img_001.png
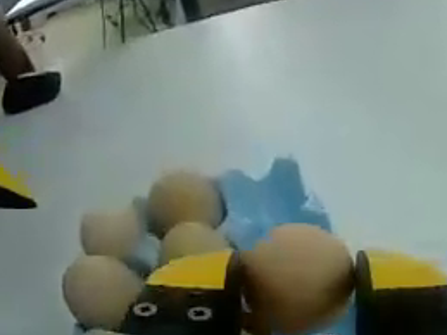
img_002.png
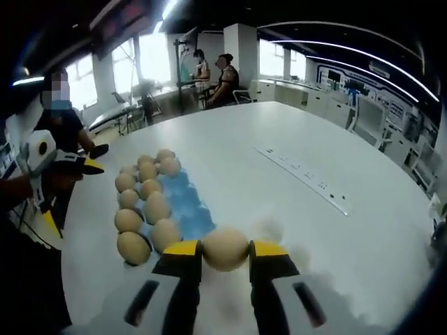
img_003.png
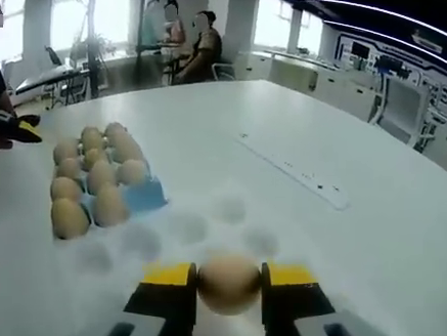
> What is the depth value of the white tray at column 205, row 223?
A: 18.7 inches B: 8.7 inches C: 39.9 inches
B
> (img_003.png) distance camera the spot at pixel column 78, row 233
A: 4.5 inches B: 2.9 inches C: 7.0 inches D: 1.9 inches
C
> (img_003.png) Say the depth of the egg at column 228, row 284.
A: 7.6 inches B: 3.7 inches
B
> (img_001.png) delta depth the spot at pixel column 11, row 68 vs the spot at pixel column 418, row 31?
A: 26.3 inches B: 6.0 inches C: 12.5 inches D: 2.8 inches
C
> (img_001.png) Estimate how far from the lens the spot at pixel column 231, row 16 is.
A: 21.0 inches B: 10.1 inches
A
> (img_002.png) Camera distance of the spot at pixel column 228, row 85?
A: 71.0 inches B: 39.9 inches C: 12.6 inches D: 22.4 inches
A
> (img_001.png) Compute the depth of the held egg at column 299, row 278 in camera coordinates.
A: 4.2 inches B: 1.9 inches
A
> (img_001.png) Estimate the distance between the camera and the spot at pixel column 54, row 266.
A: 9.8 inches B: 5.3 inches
A
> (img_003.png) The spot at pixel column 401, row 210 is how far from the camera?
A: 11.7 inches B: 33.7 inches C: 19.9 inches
A
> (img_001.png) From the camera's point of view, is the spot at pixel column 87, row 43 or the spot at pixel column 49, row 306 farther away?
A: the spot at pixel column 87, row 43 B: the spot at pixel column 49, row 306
A
